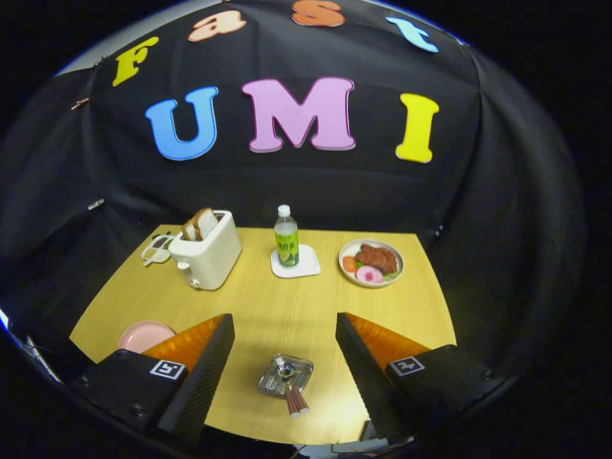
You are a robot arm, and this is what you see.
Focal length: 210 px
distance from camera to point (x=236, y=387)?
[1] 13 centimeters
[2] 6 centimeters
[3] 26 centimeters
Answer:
[3] 26 centimeters
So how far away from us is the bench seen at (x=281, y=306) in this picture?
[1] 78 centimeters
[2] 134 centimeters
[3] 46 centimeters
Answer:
[3] 46 centimeters
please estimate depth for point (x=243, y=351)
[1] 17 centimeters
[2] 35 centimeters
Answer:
[2] 35 centimeters
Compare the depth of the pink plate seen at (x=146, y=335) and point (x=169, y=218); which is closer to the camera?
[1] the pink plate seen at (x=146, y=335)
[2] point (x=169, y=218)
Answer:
[1] the pink plate seen at (x=146, y=335)
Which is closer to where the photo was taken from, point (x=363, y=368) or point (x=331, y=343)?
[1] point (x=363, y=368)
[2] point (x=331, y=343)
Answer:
[1] point (x=363, y=368)
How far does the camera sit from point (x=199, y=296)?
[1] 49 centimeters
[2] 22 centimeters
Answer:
[1] 49 centimeters
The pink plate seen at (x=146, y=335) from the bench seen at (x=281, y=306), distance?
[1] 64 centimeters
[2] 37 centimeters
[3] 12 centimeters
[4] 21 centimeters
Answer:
[2] 37 centimeters
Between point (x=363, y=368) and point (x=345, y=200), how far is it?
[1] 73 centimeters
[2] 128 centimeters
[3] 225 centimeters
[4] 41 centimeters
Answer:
[1] 73 centimeters
